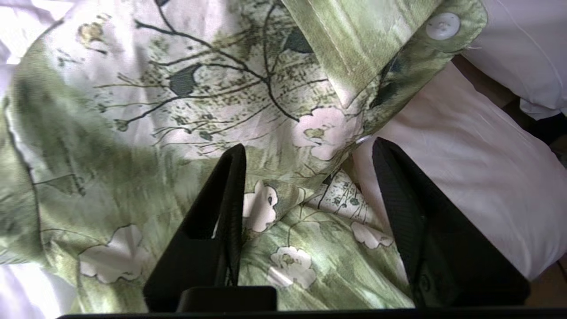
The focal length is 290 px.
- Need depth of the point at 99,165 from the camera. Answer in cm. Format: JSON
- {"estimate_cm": 17.5}
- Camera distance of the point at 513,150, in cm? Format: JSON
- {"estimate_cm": 34.5}
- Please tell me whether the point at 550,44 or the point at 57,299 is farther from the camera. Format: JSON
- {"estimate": "point at 550,44"}
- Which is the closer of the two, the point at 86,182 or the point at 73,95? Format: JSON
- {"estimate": "point at 73,95"}
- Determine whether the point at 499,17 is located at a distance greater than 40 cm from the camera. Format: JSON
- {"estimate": true}
